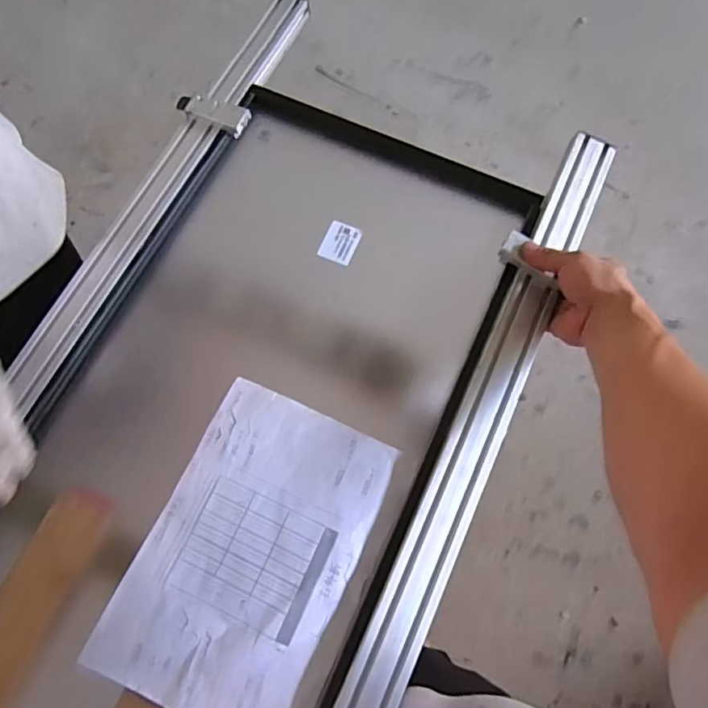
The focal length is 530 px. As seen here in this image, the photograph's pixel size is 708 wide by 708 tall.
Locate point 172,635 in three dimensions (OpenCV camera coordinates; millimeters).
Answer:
(-167, 258, 485)

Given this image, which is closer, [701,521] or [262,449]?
[701,521]

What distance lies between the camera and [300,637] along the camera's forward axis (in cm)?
49.2

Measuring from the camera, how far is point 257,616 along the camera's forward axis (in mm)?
495

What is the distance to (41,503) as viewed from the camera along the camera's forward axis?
0.535 metres

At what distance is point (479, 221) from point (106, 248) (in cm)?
44.2

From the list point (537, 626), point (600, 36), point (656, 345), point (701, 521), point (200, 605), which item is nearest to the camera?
point (701, 521)

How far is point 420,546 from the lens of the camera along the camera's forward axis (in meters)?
0.501

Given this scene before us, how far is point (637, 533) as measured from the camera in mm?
335

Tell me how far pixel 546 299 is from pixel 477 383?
0.414 ft

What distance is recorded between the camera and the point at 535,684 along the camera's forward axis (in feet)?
4.110

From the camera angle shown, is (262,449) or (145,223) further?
(145,223)

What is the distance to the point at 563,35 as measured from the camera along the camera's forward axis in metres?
1.920

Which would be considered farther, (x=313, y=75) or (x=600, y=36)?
(x=600, y=36)

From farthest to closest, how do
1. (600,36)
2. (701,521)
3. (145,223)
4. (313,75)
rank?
(600,36)
(313,75)
(145,223)
(701,521)

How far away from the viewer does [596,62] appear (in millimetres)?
1901

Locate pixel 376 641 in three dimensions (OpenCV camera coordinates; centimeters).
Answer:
(1.9, 25.4, 47.4)

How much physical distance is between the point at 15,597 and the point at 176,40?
1932mm

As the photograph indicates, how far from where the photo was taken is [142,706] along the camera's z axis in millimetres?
469

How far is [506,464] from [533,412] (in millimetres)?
157

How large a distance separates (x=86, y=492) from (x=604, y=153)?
69.7 cm

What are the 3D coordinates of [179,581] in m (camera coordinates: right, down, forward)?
(-0.166, 0.215, 0.500)

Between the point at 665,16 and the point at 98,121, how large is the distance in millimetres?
2093
